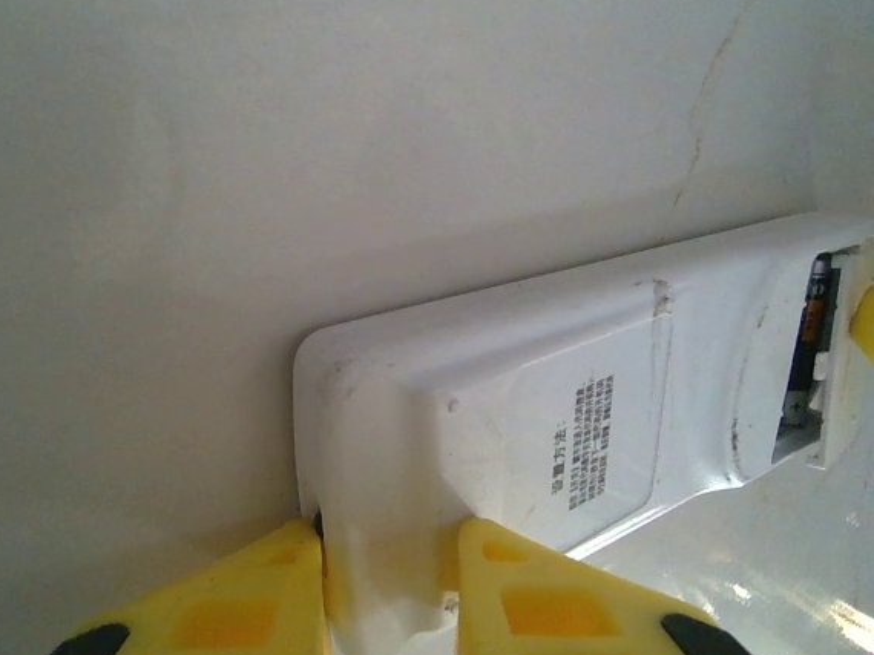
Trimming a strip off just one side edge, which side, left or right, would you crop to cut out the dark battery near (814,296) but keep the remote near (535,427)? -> right
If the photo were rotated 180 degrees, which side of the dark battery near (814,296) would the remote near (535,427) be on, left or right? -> right
